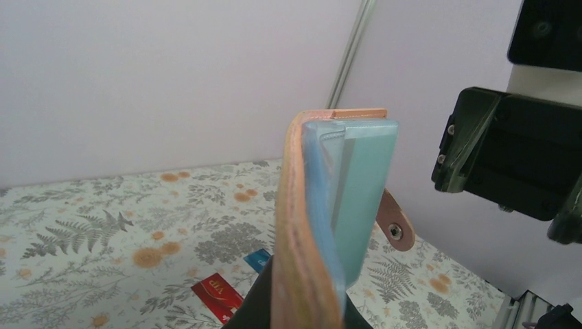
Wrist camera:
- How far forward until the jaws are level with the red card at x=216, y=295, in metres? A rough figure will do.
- 0.26 metres
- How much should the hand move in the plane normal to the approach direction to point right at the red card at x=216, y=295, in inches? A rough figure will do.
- 5 inches to the left, then 12 inches down
